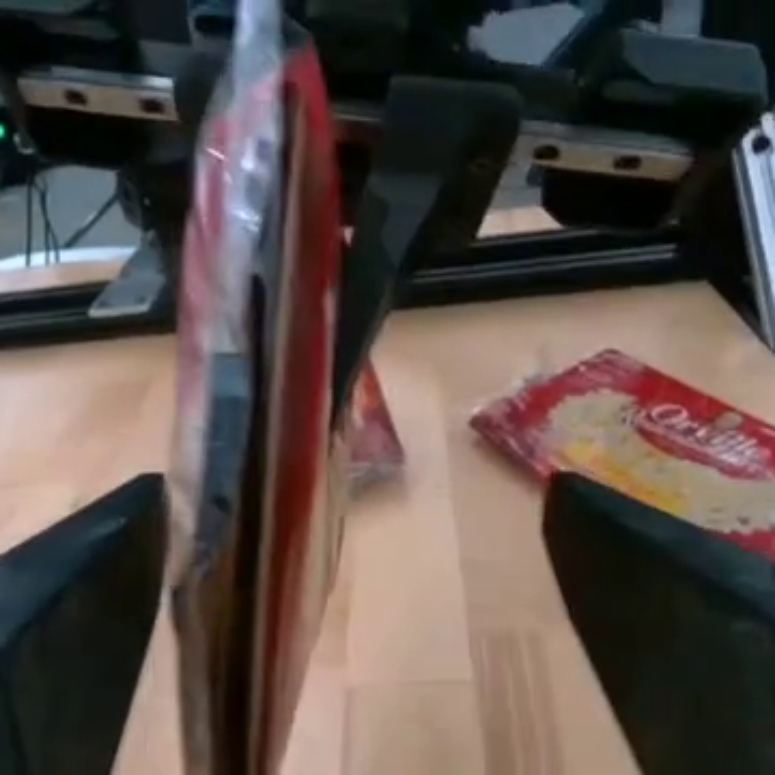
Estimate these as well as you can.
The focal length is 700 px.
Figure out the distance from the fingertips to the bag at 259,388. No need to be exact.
5 centimetres
